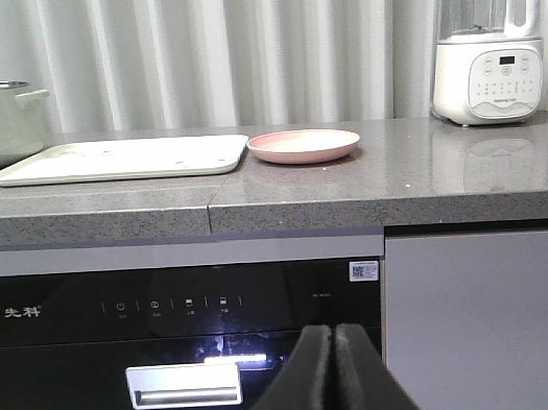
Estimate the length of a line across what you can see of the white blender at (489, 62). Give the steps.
Physical span ≈ 21.3 cm
Endpoints: (435, 62), (541, 62)
Span in the image = 541 − 435 = 106 px
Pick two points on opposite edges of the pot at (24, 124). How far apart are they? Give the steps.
Physical span ≈ 13.0 cm
Endpoints: (24, 82), (24, 158)
Span in the image = 158 − 82 = 76 px
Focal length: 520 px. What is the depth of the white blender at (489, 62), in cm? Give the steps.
Depth = focal length × physical span ÷ span in the image = 520 × 21.3 ÷ 106 = 104.5 cm
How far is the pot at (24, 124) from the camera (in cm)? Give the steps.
Depth = focal length × physical span ÷ span in the image = 520 × 13.0 ÷ 76 = 88.9 cm
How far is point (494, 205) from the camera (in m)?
0.663
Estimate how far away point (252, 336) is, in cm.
74.6
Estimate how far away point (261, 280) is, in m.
0.713
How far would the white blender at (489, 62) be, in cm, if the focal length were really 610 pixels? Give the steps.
Depth = focal length × physical span ÷ span in the image = 610 × 21.3 ÷ 106 = 122.6 cm
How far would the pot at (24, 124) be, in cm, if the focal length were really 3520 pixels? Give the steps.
Depth = focal length × physical span ÷ span in the image = 3520 × 13.0 ÷ 76 = 602.1 cm
